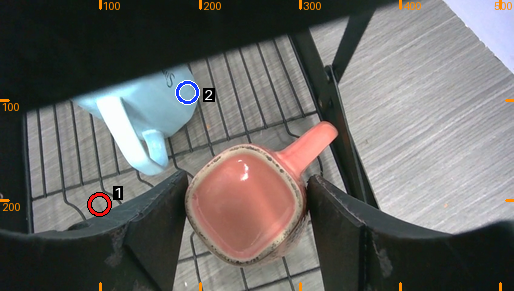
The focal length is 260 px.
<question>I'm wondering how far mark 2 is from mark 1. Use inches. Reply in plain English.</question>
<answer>Looks like 5.7 inches.</answer>
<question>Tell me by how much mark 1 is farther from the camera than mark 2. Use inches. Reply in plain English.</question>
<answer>Estimated 1.5 inches.</answer>
